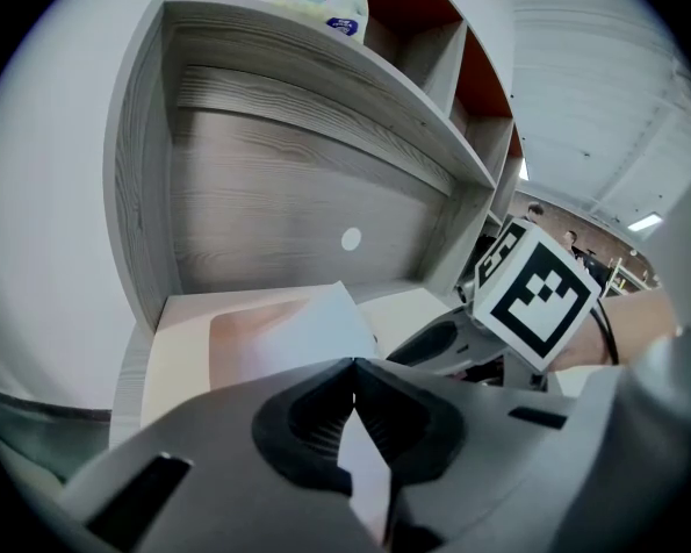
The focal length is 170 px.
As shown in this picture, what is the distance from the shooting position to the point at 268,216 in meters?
0.247

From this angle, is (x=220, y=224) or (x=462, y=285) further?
(x=220, y=224)

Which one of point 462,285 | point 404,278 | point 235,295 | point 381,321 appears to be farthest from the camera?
point 404,278

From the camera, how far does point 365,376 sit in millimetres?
89

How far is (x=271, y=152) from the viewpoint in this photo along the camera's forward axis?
0.200 metres

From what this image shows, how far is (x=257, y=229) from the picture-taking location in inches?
9.75

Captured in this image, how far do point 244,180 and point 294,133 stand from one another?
3.76 inches

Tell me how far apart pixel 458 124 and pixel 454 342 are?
0.546 m

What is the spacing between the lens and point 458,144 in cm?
20.3

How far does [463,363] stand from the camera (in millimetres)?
98

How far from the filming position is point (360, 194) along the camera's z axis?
0.306 meters

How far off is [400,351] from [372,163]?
30.7 centimetres

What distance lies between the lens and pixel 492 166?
1.042 feet

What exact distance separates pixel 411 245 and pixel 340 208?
0.849 feet

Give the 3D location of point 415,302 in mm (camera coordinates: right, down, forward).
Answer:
(170, 65, 408)

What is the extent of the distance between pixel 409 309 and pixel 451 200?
0.339m

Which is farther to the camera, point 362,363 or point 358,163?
point 358,163

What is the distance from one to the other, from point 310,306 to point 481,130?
0.612 m

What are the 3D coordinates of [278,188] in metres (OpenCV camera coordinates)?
(-0.099, -0.128, 0.232)

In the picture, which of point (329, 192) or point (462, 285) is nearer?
point (462, 285)

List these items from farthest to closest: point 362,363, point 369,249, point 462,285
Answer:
1. point 369,249
2. point 462,285
3. point 362,363

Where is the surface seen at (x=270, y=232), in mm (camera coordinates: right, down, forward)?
(-119, -68, 260)

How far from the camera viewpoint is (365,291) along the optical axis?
0.415 meters
